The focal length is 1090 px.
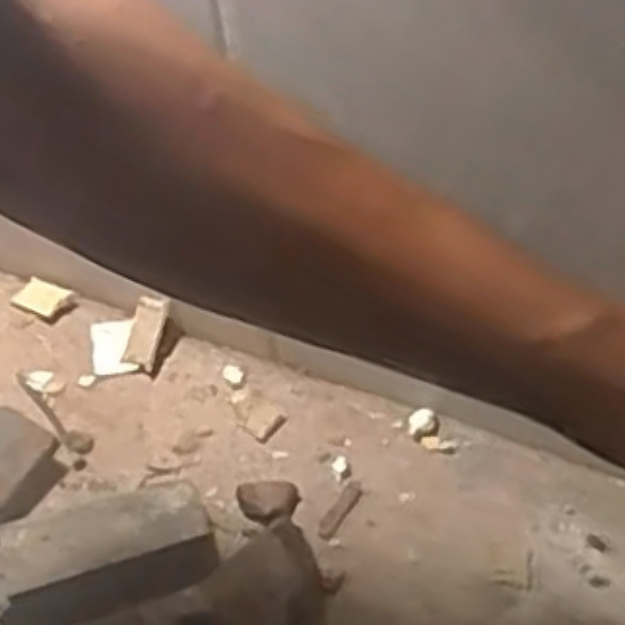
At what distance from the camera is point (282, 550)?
1.482ft

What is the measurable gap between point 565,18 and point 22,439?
0.31 meters

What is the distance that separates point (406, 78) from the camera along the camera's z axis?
0.39 meters

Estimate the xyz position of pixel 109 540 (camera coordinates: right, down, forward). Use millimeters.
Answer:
(-87, 97, 469)

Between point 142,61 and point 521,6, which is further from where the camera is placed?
point 521,6

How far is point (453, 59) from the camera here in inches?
14.78

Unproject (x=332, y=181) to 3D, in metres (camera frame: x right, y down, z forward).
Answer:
(0.006, -0.038, 0.320)

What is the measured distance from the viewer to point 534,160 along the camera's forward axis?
0.39 m

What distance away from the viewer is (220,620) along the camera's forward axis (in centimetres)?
44.4

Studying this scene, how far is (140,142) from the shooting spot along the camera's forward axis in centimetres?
31.2

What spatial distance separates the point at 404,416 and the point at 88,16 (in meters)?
0.28

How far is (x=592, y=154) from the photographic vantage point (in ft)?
1.24

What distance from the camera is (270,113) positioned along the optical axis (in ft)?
1.04

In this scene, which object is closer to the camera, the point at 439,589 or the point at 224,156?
the point at 224,156

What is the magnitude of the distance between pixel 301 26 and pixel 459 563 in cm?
23.5

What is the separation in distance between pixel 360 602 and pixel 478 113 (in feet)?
0.69

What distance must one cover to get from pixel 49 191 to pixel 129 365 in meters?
0.24

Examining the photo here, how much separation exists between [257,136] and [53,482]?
0.26m

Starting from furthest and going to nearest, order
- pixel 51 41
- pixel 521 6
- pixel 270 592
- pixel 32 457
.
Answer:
pixel 32 457, pixel 270 592, pixel 521 6, pixel 51 41

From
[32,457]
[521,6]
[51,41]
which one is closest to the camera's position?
[51,41]

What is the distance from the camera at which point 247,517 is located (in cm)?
49.3

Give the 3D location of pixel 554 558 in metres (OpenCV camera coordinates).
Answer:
(0.102, 0.103, 0.474)

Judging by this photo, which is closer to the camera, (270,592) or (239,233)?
(239,233)
